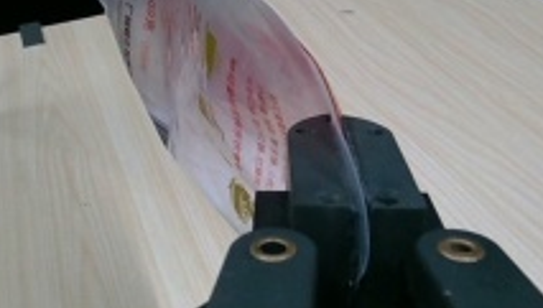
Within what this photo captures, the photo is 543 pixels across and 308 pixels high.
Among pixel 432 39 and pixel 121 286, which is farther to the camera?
pixel 432 39

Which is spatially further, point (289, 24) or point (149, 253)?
point (289, 24)

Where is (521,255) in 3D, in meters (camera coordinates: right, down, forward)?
(0.157, 0.064, 0.346)

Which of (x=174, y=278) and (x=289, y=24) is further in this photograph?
(x=289, y=24)

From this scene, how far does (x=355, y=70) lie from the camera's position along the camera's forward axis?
50.5 cm

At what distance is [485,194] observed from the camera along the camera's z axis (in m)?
0.386

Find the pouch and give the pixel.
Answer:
(207, 77)

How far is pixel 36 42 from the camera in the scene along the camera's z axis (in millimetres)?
549

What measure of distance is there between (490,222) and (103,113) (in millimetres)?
311

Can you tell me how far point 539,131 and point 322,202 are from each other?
0.412 metres

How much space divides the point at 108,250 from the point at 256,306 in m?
0.316

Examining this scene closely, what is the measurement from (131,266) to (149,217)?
3.9 centimetres

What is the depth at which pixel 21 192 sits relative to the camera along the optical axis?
397 mm

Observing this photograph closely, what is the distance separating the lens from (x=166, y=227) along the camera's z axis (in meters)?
0.371

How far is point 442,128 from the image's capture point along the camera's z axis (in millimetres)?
439

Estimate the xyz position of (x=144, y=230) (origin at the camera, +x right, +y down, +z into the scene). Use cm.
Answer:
(-8.3, 5.0, 37.0)

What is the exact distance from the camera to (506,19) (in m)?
0.570

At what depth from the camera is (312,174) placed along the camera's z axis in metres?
0.089
